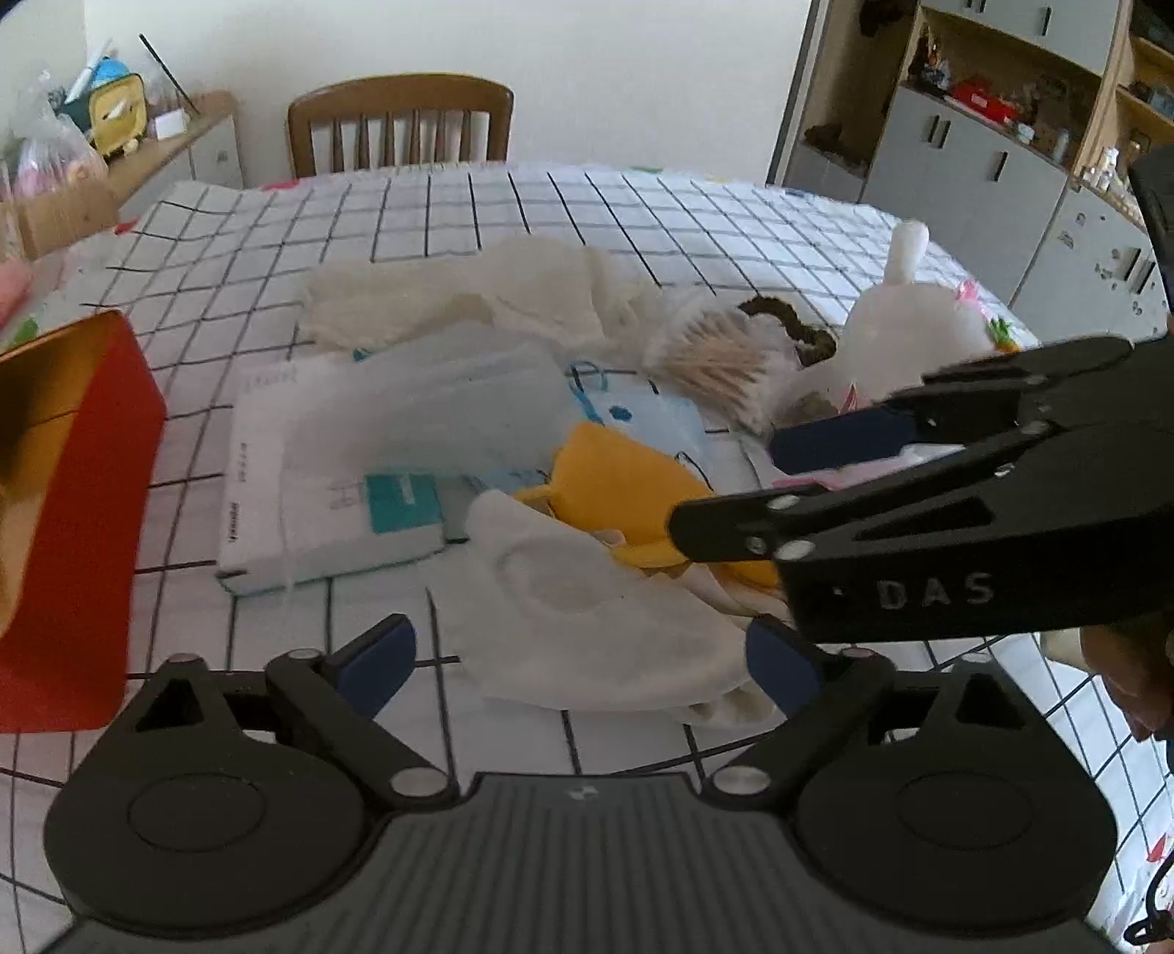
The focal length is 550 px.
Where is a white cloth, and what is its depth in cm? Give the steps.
Position in the image: (544, 617)
Endpoints: (566, 709), (632, 570)
Size in the image = √((632 − 566)² + (709 − 570)²) = 154 px
True size ≈ 5.0 cm
Distance = focal length × true size ÷ size in the image = 550 × 5.0 ÷ 154 = 17.9 cm
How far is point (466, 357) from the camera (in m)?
0.215
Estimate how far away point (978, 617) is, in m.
0.071
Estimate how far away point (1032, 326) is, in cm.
150.5
